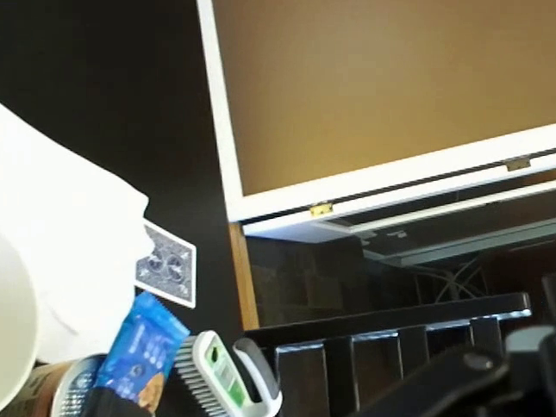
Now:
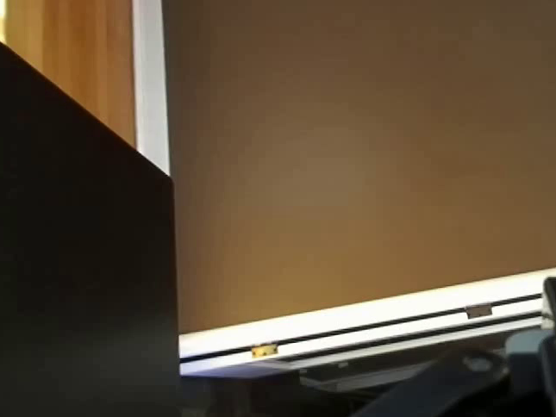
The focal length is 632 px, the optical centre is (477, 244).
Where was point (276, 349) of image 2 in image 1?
[332, 208]
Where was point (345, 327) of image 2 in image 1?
[394, 184]
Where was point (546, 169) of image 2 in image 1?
out of view
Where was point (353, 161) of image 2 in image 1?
[390, 20]
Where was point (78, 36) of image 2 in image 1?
out of view
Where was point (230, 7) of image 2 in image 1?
out of view
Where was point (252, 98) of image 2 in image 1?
out of view
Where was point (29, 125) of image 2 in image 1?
out of view
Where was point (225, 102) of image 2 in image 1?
out of view
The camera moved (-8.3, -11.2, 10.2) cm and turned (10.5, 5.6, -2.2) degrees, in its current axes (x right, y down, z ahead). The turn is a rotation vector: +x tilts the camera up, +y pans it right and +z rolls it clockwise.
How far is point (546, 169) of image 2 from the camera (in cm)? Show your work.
Same point in image 1: out of view, so can't triangulate
Depth by eye ≈ 233.1 cm
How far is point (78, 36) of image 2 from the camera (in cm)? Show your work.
Same point in image 1: out of view, so can't triangulate
Depth by eye ≈ 205.0 cm
